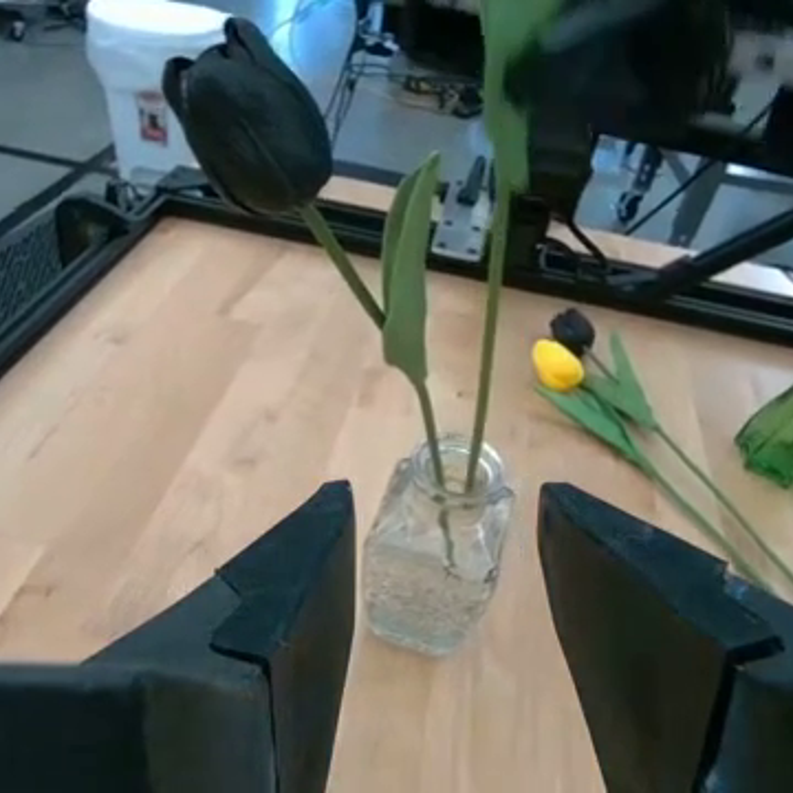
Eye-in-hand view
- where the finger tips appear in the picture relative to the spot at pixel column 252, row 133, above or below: Below.
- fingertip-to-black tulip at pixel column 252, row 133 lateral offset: Left by 4.3 cm.
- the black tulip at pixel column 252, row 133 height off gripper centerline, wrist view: Up by 5.8 cm.
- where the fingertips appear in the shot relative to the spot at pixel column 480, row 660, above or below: Above.
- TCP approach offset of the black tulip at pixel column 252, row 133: 8.9 cm.
